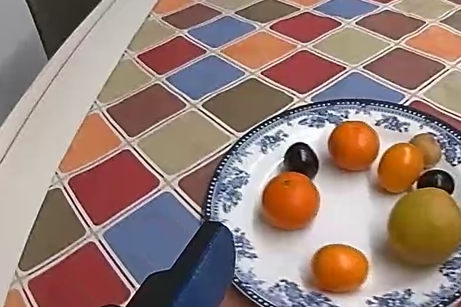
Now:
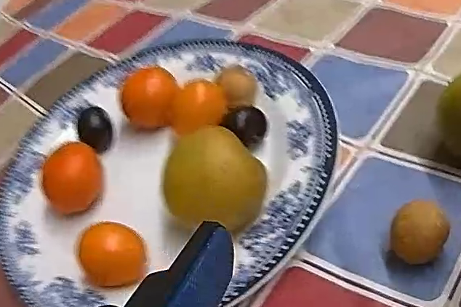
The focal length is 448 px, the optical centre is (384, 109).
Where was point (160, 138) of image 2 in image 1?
[358, 178]
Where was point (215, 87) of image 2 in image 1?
[416, 151]
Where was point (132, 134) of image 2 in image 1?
[334, 171]
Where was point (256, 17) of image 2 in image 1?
[423, 87]
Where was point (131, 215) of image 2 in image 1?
[341, 239]
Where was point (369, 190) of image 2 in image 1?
out of view
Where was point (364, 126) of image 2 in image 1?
out of view
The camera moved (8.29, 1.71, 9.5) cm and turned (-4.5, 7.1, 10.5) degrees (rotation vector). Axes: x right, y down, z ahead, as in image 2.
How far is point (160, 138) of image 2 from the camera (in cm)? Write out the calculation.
In image 1: (358, 178)
Lens distortion: too large to triangulate
Depth ≈ 24.9 cm
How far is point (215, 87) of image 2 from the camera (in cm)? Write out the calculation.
In image 1: (416, 151)
Lens distortion: too large to triangulate
Depth ≈ 24.3 cm
